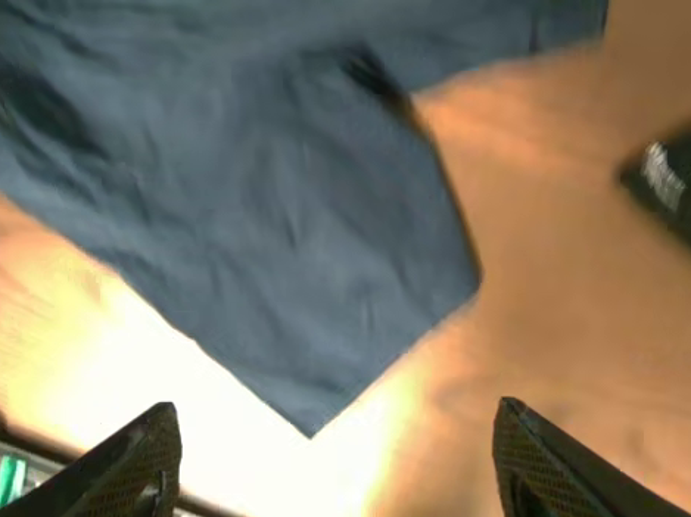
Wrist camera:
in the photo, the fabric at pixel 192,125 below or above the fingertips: Above.
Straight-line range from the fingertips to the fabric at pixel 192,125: 0.377 metres.
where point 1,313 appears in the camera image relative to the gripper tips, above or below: Above.
